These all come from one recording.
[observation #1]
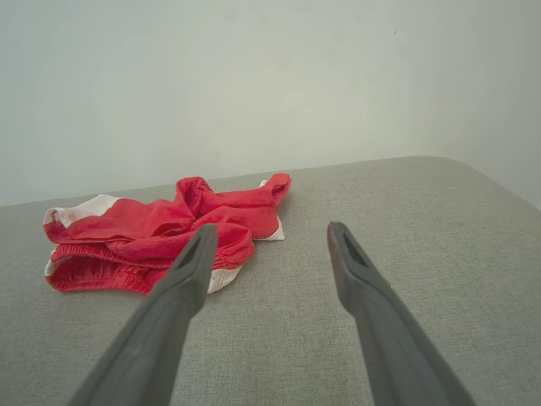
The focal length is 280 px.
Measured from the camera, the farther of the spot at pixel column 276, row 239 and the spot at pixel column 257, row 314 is the spot at pixel column 276, row 239.
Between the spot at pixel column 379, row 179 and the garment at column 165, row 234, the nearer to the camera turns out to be the garment at column 165, row 234.
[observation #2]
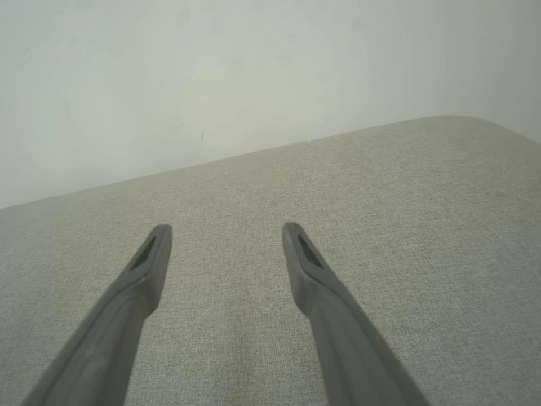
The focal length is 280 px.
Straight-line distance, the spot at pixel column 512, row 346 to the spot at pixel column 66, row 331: 33.1 centimetres.
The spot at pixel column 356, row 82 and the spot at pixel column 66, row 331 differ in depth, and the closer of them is the spot at pixel column 66, row 331.
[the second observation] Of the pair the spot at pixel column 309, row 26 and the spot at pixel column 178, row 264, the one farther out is the spot at pixel column 309, row 26.
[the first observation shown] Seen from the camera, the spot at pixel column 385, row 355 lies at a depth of 5.9 centimetres.
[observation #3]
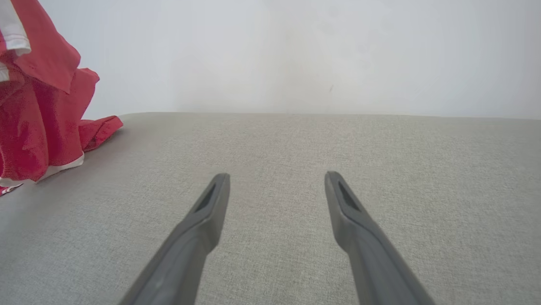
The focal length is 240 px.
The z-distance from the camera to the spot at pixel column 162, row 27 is 66.2 centimetres.
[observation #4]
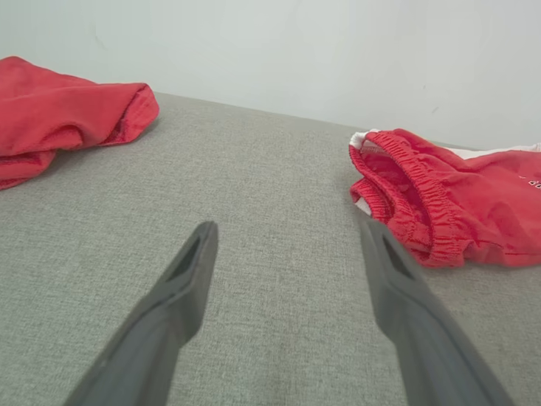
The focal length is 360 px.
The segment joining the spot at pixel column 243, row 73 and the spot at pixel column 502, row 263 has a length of 50.9 centimetres.
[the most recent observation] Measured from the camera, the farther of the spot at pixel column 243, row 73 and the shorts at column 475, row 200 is the spot at pixel column 243, row 73.
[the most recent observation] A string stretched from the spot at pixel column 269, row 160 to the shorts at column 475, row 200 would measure 18.2 centimetres.
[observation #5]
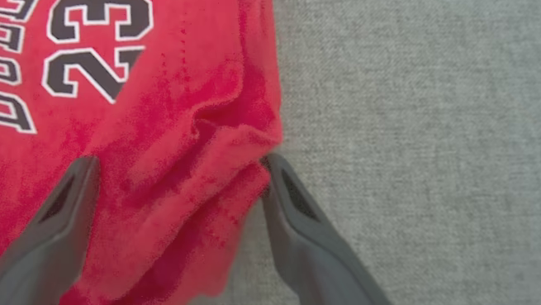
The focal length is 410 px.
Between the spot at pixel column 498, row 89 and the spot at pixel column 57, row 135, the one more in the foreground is the spot at pixel column 57, row 135.
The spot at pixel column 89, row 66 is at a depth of 11.2 centimetres.
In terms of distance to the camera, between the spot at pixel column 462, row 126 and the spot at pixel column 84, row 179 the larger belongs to the spot at pixel column 462, row 126.
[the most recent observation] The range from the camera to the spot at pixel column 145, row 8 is 11.8 centimetres.
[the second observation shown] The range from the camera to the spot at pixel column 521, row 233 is 23.9 centimetres.
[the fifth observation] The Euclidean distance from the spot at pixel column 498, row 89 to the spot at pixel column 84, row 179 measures 12.0 centimetres.
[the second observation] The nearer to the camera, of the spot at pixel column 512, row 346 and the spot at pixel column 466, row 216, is the spot at pixel column 512, row 346.
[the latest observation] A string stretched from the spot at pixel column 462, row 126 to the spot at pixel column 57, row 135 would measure 11.5 centimetres.
